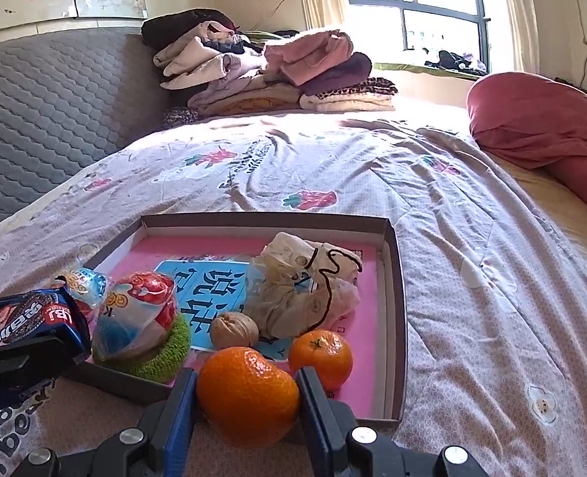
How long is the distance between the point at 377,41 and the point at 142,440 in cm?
348.5

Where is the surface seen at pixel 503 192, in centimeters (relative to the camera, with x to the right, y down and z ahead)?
(32.7, -8.6, 40.9)

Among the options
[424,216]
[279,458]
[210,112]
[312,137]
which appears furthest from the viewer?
[210,112]

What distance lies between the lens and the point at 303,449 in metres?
0.145

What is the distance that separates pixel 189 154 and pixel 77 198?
0.872 ft

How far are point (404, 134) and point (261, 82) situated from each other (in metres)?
0.755

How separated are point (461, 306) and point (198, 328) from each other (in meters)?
0.219

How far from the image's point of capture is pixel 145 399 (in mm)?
160

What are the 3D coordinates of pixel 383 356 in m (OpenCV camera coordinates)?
(0.062, 0.076, 0.196)

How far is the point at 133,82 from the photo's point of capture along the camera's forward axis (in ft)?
3.588

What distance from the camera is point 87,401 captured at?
0.164 metres

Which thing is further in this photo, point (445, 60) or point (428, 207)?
point (445, 60)

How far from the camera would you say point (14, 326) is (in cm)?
10.2

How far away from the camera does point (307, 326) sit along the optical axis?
0.684 ft

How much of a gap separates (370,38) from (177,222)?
10.612ft

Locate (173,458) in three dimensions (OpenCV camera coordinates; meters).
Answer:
(-0.030, 0.057, 0.063)

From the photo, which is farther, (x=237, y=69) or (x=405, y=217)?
(x=237, y=69)

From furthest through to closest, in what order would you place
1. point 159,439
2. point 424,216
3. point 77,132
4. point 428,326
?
point 77,132, point 424,216, point 428,326, point 159,439

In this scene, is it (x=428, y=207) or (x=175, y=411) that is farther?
(x=428, y=207)

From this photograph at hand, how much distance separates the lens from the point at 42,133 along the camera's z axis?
0.695 metres

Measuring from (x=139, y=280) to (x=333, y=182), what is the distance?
35.5 cm

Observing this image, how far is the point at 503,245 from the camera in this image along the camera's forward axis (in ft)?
1.025

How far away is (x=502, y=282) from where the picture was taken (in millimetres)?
258
